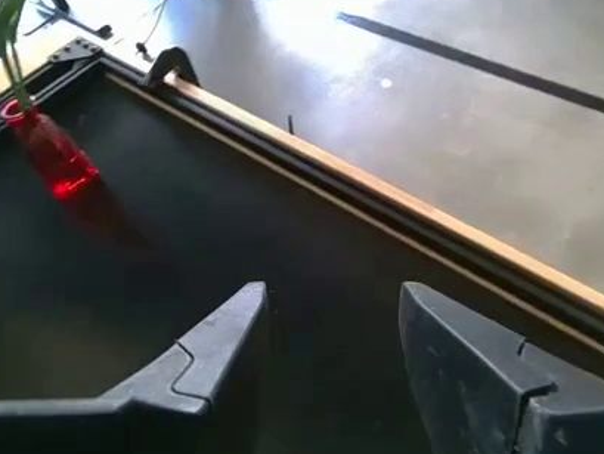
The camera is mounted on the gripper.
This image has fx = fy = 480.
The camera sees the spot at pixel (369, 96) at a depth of 1859 millimeters.
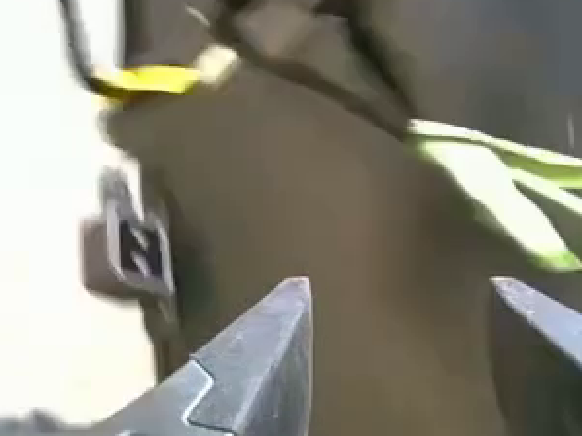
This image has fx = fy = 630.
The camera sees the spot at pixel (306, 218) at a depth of 373 millimeters.
